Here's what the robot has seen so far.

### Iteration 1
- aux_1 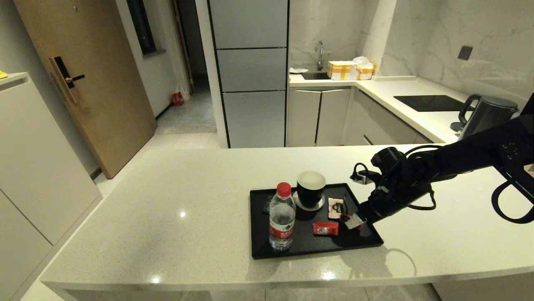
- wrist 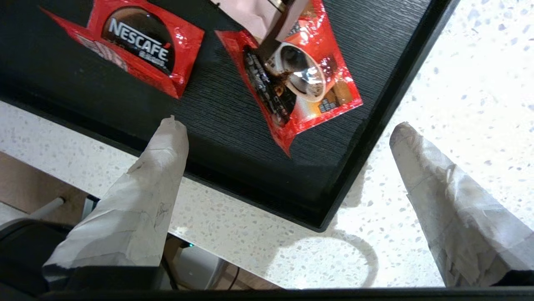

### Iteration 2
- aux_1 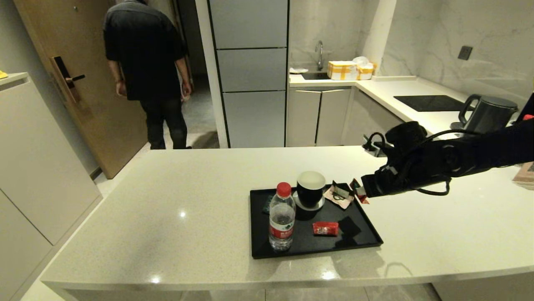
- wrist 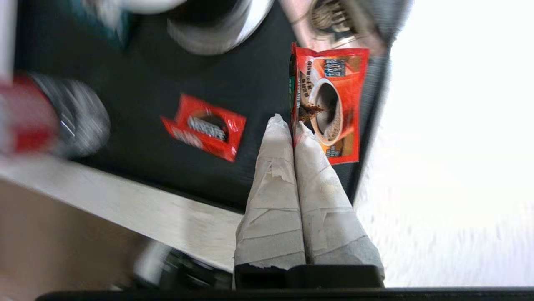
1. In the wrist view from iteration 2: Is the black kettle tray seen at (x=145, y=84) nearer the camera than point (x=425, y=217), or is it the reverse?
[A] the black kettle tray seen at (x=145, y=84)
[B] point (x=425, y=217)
B
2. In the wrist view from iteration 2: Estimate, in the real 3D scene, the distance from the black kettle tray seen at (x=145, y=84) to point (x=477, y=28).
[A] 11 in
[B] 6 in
A
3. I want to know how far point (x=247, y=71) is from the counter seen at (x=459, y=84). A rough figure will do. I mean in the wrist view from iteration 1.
4 in
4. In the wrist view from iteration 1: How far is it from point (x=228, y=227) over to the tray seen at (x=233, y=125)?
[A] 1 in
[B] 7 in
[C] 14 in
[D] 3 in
D
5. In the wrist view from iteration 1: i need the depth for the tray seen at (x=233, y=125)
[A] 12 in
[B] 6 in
B
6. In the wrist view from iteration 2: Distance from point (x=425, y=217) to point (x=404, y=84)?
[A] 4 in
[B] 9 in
A
